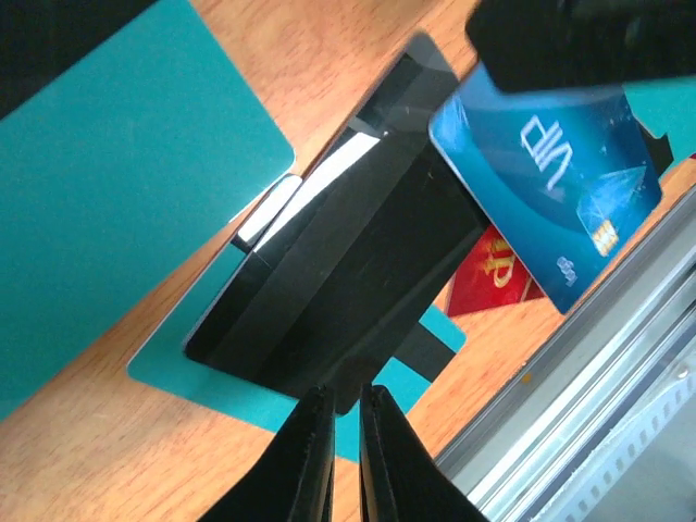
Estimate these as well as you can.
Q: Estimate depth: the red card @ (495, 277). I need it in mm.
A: about 131 millimeters
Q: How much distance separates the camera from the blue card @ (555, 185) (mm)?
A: about 123 millimeters
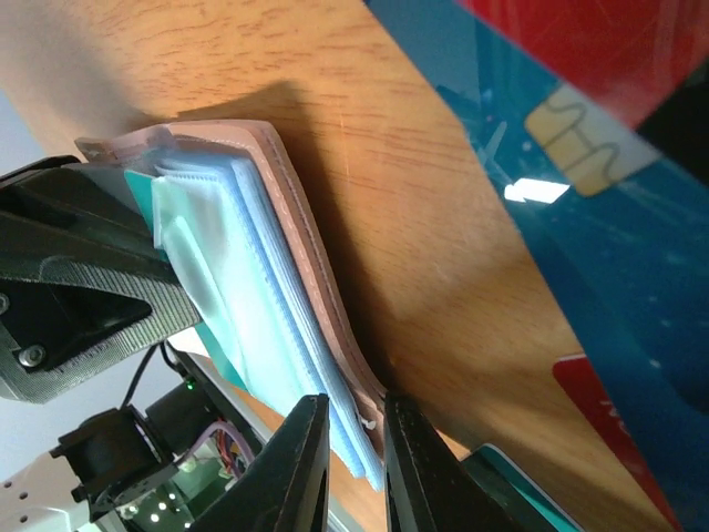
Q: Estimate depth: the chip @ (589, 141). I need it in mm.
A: about 34 millimeters
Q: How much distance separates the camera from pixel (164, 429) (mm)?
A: about 437 millimeters
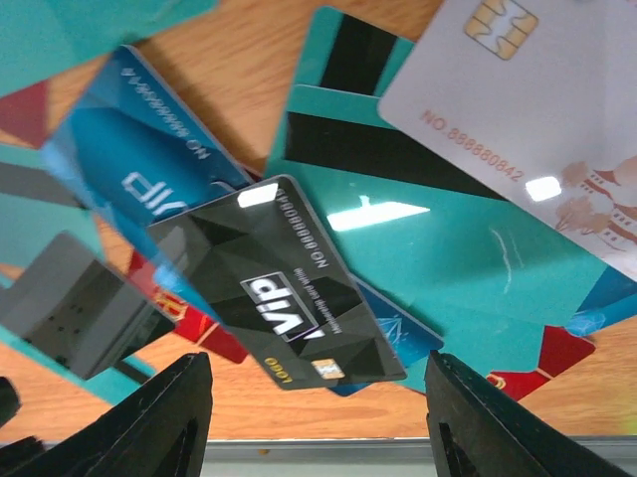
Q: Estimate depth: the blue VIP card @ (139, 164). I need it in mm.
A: about 108 millimeters
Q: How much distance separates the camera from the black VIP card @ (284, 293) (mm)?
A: about 123 millimeters
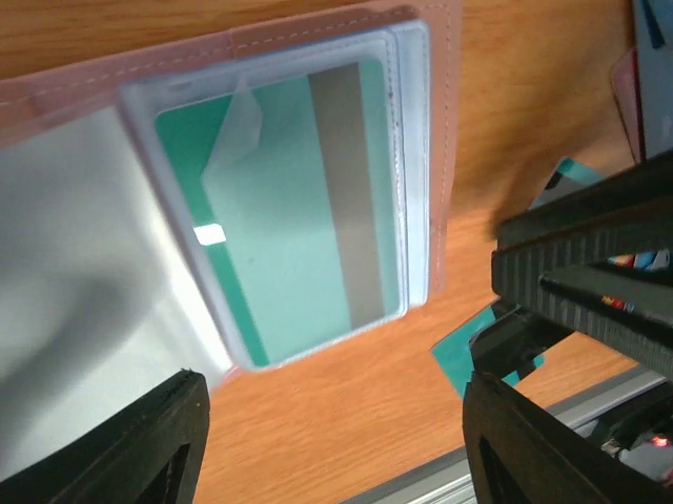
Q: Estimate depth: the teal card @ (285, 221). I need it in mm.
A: about 111 millimeters
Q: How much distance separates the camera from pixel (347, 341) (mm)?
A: about 164 millimeters
